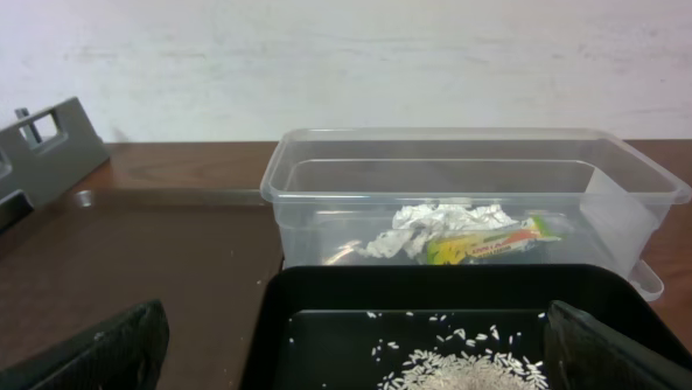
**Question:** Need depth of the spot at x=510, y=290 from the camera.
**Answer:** 29.8 centimetres

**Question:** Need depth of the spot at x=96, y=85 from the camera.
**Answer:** 58.9 centimetres

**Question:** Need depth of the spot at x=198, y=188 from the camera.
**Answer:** 49.6 centimetres

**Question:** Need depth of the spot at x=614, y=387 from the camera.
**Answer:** 7.0 centimetres

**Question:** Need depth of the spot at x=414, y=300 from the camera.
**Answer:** 30.4 centimetres

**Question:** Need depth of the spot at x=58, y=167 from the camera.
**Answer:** 49.0 centimetres

